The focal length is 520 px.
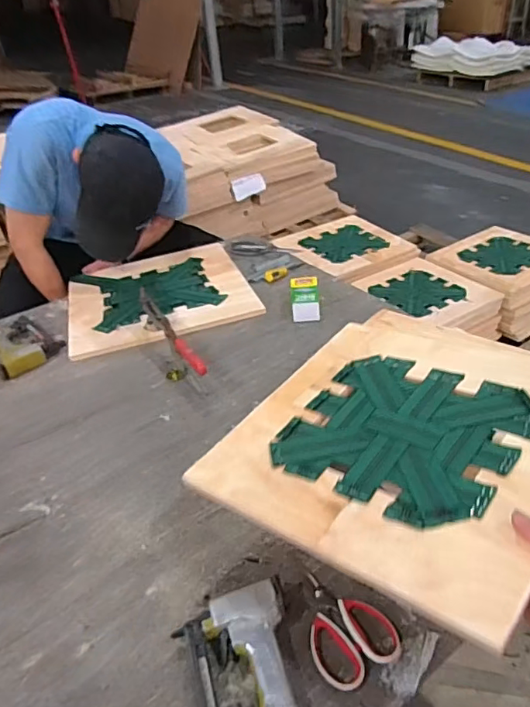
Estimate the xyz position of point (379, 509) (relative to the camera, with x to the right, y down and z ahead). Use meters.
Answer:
(0.125, 0.169, 0.544)

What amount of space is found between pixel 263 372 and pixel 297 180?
5.608 ft

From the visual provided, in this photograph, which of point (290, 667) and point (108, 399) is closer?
point (290, 667)

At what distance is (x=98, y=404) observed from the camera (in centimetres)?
103.6

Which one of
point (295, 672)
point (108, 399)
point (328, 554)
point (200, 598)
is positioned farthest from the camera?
point (108, 399)

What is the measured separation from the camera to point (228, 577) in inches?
27.42

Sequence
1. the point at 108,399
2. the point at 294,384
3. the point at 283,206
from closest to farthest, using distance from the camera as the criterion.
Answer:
the point at 294,384 → the point at 108,399 → the point at 283,206

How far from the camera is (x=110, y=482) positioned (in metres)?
0.868

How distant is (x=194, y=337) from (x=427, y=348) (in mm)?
554

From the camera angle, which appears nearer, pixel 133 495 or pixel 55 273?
pixel 133 495

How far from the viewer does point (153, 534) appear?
30.17 inches

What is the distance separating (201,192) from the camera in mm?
2334

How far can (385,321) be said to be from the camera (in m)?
1.073

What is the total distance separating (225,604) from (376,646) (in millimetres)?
188

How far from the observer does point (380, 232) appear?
2.096 metres

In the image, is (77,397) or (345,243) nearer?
(77,397)

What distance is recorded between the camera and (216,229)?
247.9 cm

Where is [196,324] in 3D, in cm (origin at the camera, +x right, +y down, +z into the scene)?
(-15.0, -6.2, 120.2)

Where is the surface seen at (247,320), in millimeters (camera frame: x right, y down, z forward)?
(-36, -74, 1215)

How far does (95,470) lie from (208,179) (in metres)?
1.710

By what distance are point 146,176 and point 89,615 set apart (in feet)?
2.930

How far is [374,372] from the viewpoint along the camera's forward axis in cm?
75.5

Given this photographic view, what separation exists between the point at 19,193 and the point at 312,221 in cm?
168.5
